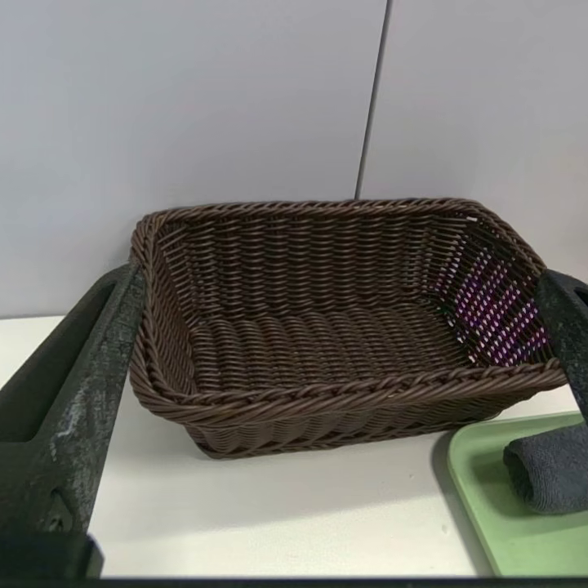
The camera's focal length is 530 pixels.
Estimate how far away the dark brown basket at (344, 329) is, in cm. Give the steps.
True size ≈ 18.9 cm
Edges: (330, 201), (354, 442)
Apparent size = √((354 - 330)² + (442 - 201)²) = 242 px
Depth = focal length × true size / apparent size = 530 × 18.9 / 242 = 41.4 cm
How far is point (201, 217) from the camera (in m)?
0.407
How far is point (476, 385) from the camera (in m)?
0.300
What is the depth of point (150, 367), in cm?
29.1
